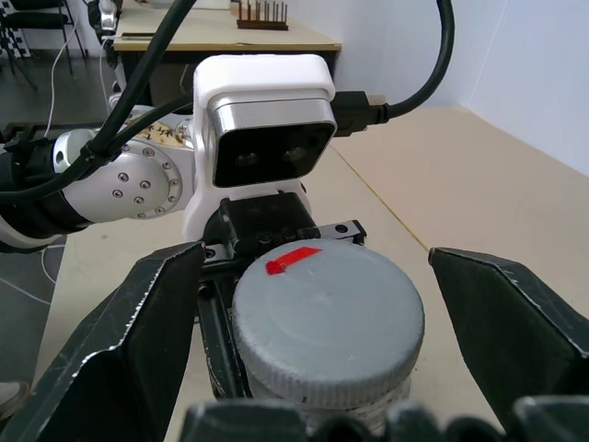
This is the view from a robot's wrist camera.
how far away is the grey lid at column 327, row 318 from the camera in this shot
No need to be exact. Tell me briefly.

Roughly 9 cm from the viewpoint.

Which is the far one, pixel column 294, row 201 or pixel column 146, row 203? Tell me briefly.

Pixel column 146, row 203 is more distant.

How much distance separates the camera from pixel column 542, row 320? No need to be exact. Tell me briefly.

Looks like 6 cm.

